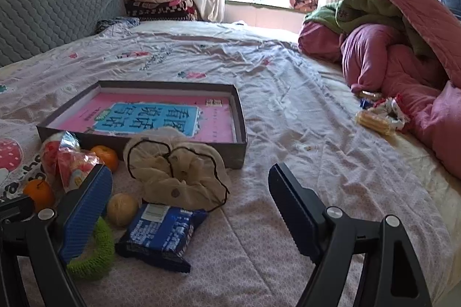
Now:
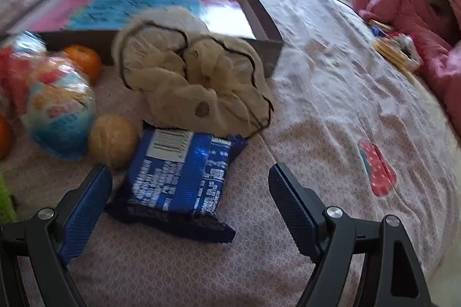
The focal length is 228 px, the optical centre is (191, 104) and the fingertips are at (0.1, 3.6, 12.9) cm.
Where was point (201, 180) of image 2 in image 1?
[170, 232]
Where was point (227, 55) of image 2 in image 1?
[199, 157]
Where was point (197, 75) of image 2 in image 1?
[178, 170]
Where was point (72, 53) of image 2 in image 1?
[98, 151]
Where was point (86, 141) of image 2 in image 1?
[105, 208]
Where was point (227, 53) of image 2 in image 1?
[198, 156]
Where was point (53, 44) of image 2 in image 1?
[84, 142]
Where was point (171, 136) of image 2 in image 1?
[156, 208]
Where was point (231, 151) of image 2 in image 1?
[192, 218]
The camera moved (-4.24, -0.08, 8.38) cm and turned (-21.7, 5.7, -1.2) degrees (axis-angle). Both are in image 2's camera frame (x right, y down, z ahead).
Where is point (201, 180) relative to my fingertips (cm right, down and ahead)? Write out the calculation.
In image 1: (170, 232)
Lens distortion: too large to triangulate
Estimated depth ≈ 10.9 cm
Right of the camera ≈ 0.5 cm
Down from the camera ≈ 3.8 cm
Offset = (right, down, depth) - fingertips = (0.5, 3.8, 10.9) - (0.1, 3.6, 12.9) = (0.4, 0.2, -2.0) cm
Is that point where the fingertips would close? yes
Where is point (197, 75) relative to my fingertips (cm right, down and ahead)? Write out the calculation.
In image 1: (178, 170)
Lens distortion: small
Corrected for the turn = (178, 170) rotated by (21.7, -5.7, 1.2) degrees = (155, 81)
Parallax in x = 155 - 197 = -42 px
Pixels from centre = 155 - 191 = -36 px
Depth = (focal length * move right - pixels from centre * move ahead) / parallax = (228 * (-4.24) - (-36) * 8.38) / (-42) = (-966.72 - (-301.68)) / (-42) = -665.04 / (-42) = 15.8 cm
Right of the camera = (x - centre x) * depth / focal length = (197 - 191) * 15.8 / 228 = 0.4 cm
Down from the camera = (y - centre y) * depth / focal length = (75 - 104) * 15.8 / 228 = -2.0 cm
Offset = (right, down, depth) - fingertips = (0.4, -2.0, 15.8) - (0.1, 3.6, 12.9) = (0.3, -5.6, 2.9) cm
Is that point where the fingertips would close? no
